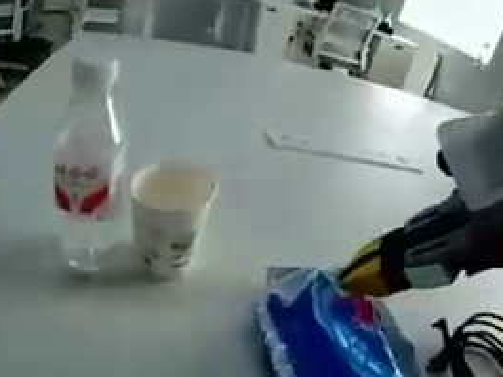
1. Of the paper cup at (174, 193) and the blue tissue pack at (343, 364), which is a longer way from the camera?
the paper cup
2. So how far away from us is the white power strip at (288, 143) in this picture (inches)?
around 24.5 inches
3. Give me the longest visible dimension of the paper cup at (174, 193). Measure in inches.
around 3.7 inches
